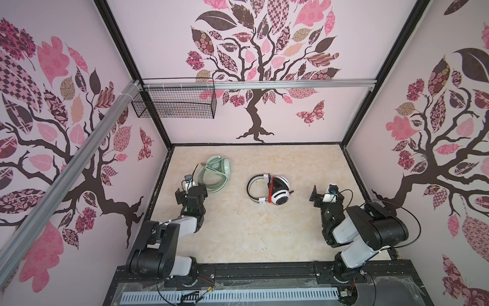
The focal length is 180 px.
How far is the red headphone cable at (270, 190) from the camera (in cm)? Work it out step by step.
Physical size ~ 12.8 cm
Endpoints: (269, 202), (272, 177)
Size in pixels = sqrt((272 - 269)**2 + (202 - 177)**2) = 25 px
Distance from the camera = focal length * physical size / size in pixels = 180 * 12.8 / 25 = 92.2 cm
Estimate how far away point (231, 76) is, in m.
0.923
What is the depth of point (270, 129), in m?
1.215
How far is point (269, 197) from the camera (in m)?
0.917
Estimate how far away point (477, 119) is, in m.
0.550
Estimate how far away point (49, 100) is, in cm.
51.9
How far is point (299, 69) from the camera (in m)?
0.905
